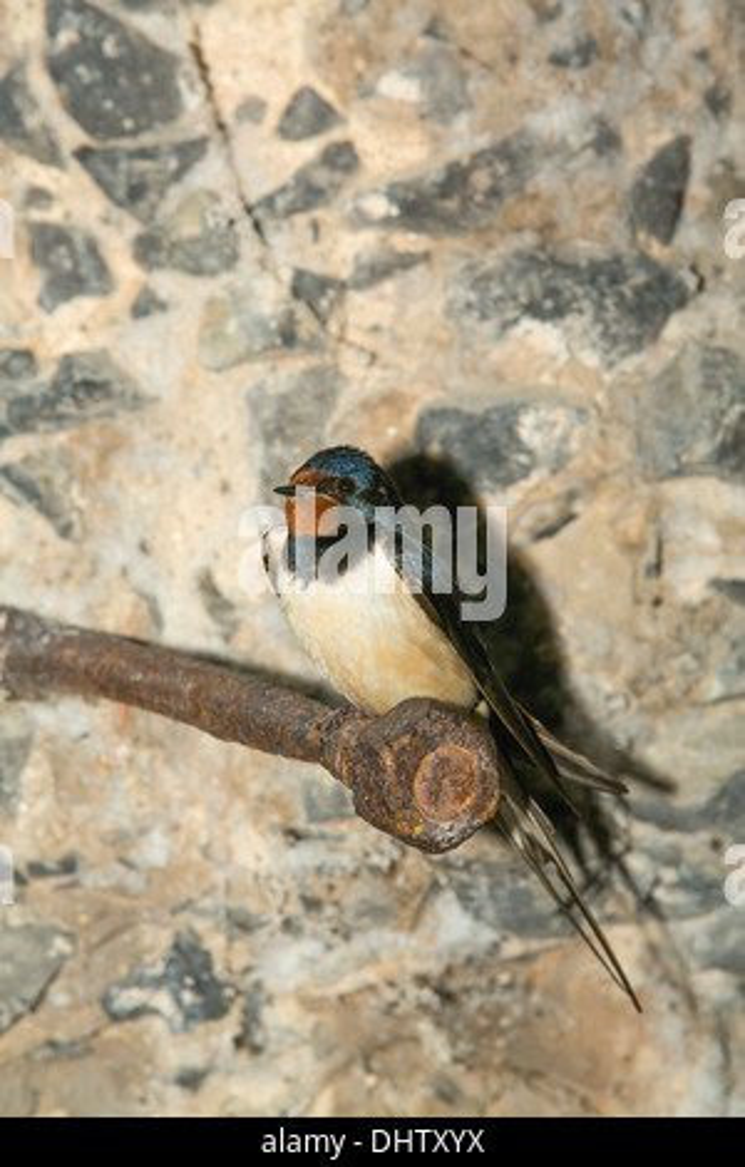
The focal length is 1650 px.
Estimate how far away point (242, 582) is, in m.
0.492
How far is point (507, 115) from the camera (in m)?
0.476
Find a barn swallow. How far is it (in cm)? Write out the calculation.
Position in the image: (418, 656)
Edges: (289, 482), (636, 1009)
Size in the image = √((636 − 289)² + (1009 − 482)²) = 631 px
Physical size ≈ 16.0 cm
Distance from the camera = focal length × physical size ÷ size in the image = 1650 × 16.0 ÷ 631 = 41.8 cm
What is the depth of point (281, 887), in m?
0.501
